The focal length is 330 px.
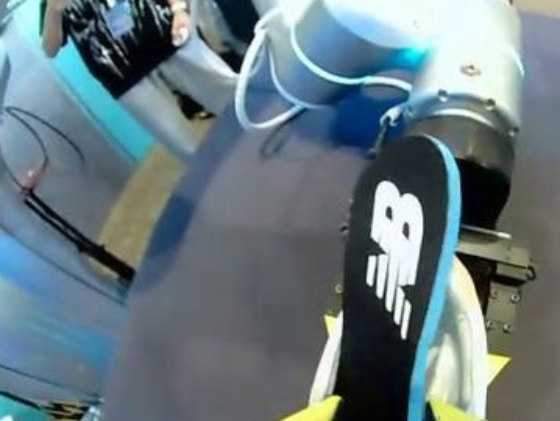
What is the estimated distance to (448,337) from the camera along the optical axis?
13.2 cm

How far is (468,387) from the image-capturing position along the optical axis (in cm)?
11.1

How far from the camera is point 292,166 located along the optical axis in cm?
38.1

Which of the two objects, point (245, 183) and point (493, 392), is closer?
point (493, 392)

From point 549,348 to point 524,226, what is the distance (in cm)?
11.0

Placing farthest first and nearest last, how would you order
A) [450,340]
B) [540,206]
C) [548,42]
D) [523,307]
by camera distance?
1. [548,42]
2. [540,206]
3. [523,307]
4. [450,340]

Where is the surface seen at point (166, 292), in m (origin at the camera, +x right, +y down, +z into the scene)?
(-0.135, 0.085, 0.356)

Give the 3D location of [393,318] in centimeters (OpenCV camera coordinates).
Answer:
(3.9, 3.8, 10.6)

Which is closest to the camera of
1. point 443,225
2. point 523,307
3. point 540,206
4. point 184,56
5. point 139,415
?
point 443,225

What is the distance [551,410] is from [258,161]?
400 millimetres

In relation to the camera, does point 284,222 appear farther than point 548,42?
No

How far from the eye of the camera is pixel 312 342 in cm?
24.9

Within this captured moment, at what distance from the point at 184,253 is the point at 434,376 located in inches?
12.29

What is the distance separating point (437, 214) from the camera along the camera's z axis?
10.0 cm

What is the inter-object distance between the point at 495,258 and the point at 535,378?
0.100 metres

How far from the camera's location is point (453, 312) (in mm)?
130

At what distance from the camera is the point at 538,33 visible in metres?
0.399

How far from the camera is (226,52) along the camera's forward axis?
2292 mm

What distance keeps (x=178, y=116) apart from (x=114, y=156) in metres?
1.163

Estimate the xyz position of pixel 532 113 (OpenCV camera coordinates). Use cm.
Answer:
(28.0, -13.5, 29.4)

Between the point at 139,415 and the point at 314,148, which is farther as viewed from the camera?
the point at 314,148

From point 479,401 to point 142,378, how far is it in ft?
1.085

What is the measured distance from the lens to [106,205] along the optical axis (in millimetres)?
2162
